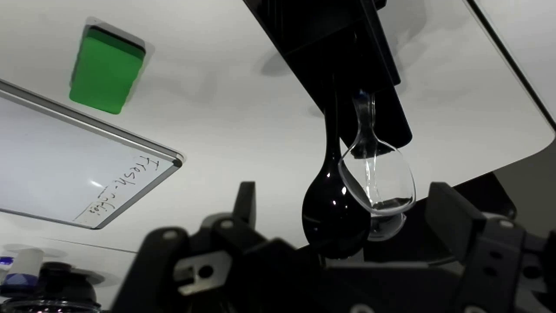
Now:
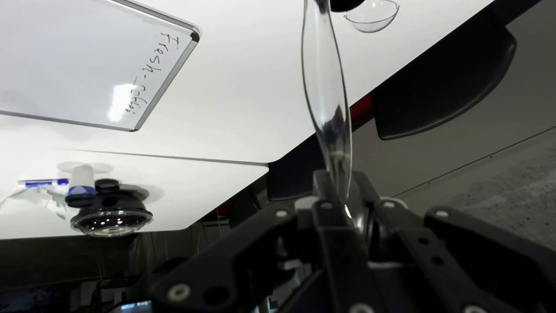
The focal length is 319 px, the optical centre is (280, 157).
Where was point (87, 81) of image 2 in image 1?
[49, 184]
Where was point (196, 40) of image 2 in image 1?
[178, 165]
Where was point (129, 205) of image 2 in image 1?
[76, 294]
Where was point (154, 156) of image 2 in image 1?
[116, 250]
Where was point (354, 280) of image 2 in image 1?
on the gripper
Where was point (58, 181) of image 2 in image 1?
[1, 260]
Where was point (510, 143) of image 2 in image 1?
hidden
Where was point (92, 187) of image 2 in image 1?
[35, 275]
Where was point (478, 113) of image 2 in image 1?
hidden
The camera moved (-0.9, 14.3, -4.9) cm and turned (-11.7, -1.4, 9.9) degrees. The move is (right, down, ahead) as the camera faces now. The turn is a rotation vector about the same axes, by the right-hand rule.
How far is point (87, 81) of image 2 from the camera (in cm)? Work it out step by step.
Match in image 1: (49, 184)
Lens distortion: small
Corrected for the turn = (49, 184) rotated by (11.7, 1.4, -9.9) degrees = (65, 157)
Shift in y = 157 - 81 = 76 px
Pixels from centre = 157 - 157 = 0 px
Depth = (focal length · move down - pixels from centre · move ahead) / shift = (319 · 14.3 - 0 · (-4.9)) / 76 = (4561.7 - 0) / 76 = 4561.7 / 76 = 60.0 cm
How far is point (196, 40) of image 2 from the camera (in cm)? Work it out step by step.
Match in image 1: (178, 165)
Lens distortion: small
Corrected for the turn = (178, 165) rotated by (11.7, 1.4, -9.9) degrees = (183, 117)
Shift in y = 117 - 40 = 77 px
Pixels from centre = 117 - 157 = -40 px
Depth = (focal length · move down - pixels from centre · move ahead) / shift = (319 · 14.3 - (-40) · (-4.9)) / 77 = (4561.7 - 196) / 77 = 4365.7 / 77 = 56.7 cm
